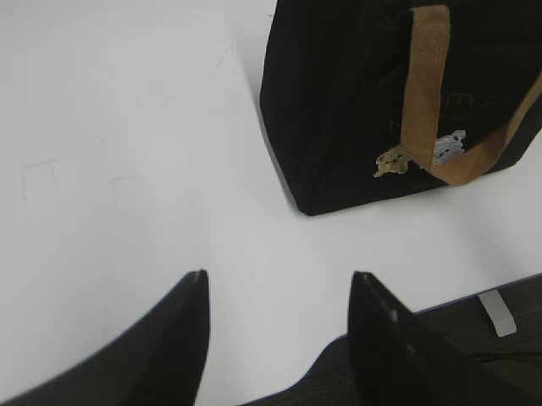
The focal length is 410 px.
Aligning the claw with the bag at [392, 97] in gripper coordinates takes 7.6 cm to the right and 3.4 cm up.
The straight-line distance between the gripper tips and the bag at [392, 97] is 20.1 cm.
